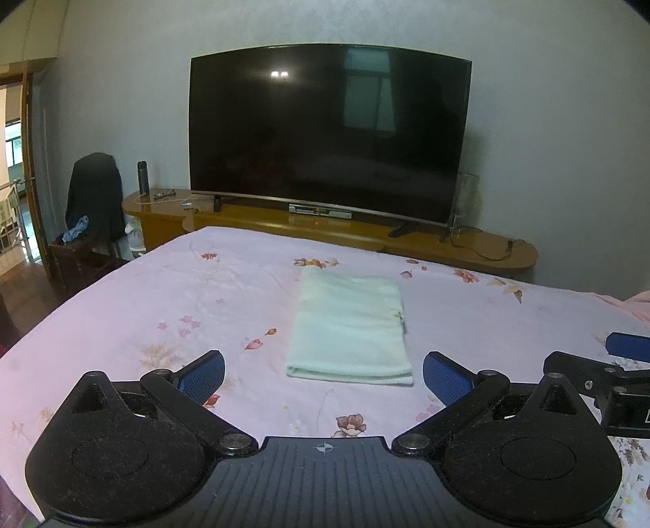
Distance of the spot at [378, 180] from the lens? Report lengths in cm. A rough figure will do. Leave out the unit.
114
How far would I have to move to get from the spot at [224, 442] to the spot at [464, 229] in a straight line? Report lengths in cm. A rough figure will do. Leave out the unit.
145
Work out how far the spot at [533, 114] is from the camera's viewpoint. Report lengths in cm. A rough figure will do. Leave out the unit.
101
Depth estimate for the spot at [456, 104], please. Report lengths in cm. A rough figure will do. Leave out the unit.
92
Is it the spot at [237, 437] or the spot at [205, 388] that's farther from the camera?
spot at [205, 388]
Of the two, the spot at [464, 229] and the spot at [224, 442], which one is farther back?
spot at [464, 229]
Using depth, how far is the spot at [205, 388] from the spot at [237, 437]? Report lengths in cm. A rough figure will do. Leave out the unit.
6
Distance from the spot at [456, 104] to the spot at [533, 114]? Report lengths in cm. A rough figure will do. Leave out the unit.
50
